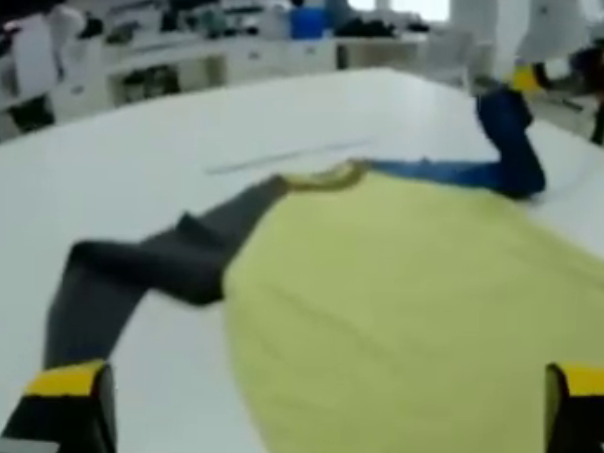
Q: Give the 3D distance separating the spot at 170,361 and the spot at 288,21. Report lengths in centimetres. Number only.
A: 281.0
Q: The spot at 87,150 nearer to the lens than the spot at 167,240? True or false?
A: false
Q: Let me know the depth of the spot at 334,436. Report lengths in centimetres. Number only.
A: 19.8
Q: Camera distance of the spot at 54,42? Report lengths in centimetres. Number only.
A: 166.8
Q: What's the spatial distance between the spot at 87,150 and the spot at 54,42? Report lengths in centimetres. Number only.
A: 175.1
